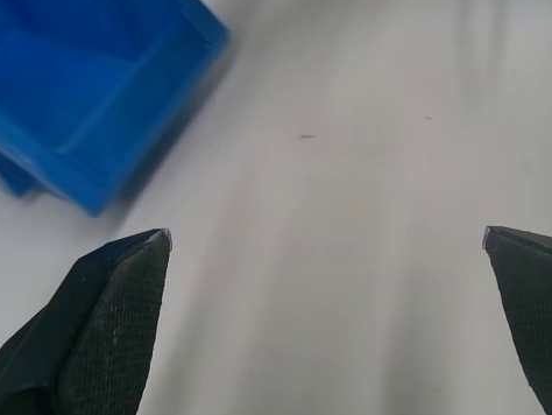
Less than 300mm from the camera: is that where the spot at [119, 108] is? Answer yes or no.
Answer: Yes.
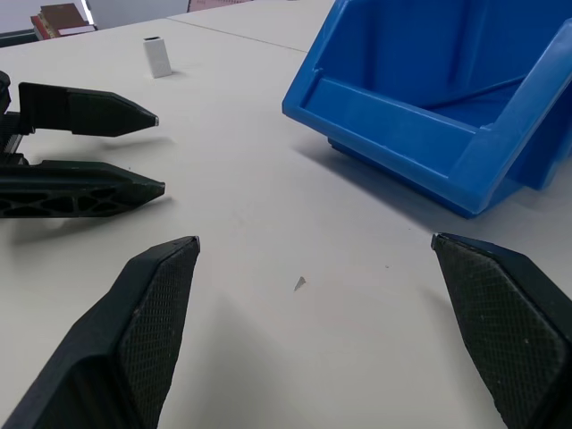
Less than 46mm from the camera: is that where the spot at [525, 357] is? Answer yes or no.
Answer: No.
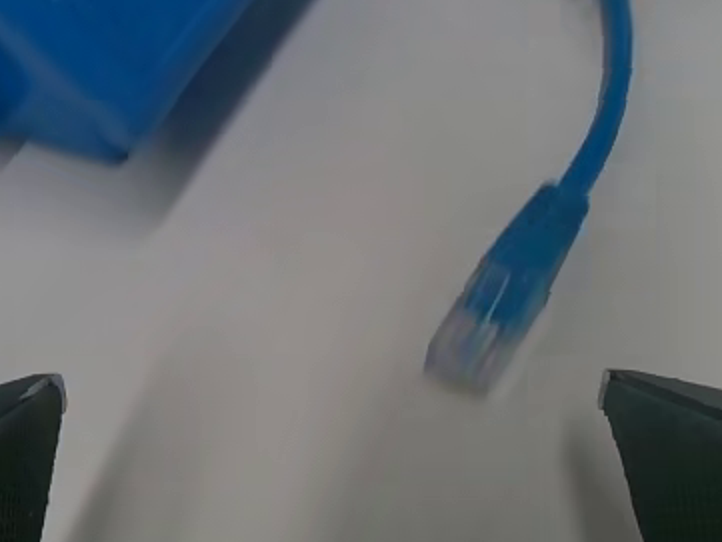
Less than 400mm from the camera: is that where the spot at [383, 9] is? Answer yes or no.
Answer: Yes.
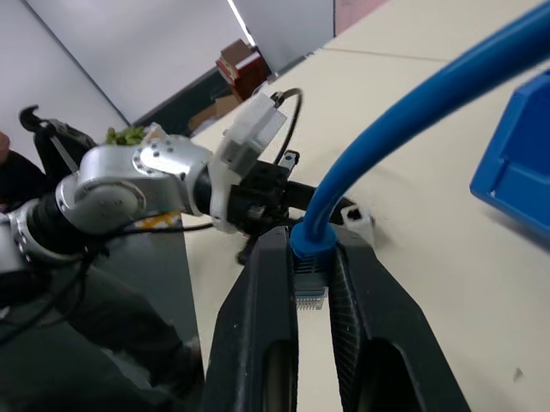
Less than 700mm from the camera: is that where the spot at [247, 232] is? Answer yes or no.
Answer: Yes.
